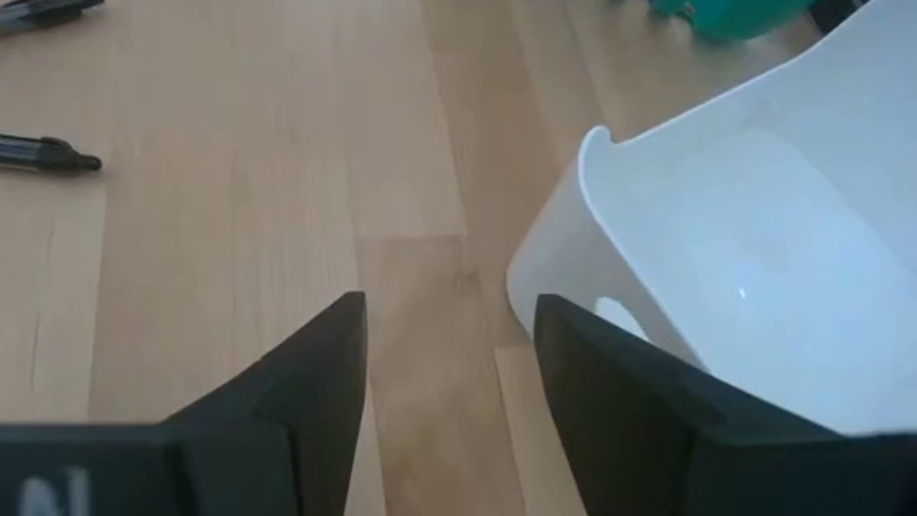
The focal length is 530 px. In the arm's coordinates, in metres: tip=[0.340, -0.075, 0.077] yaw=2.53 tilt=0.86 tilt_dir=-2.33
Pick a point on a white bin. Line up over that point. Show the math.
White bin: at (736, 289)
Where the gripper would land: (384, 409)
Gap right in the image ~ 0.151 m
Gap up in the image ~ 0.052 m
Image right, in the arm's axes = (cos(yaw), sin(yaw)) = (cos(2.53), sin(2.53)) = (-0.819, 0.574)
Image up, in the arm's axes = (-sin(yaw), cos(yaw)) = (-0.574, -0.819)
Move = gap right * image right + gap up * image up = 0.151 * (-0.819, 0.574) + 0.052 * (-0.574, -0.819) = (-0.154, 0.044) m
Goal = tip + move = (0.340, -0.075) + (-0.154, 0.044) = (0.186, -0.031) m
Length of the move = sqrt((-0.154)**2 + 0.044**2) = 0.160 m
Already lined up (within 0.02 m)? 0.160 >= 0.02, so no
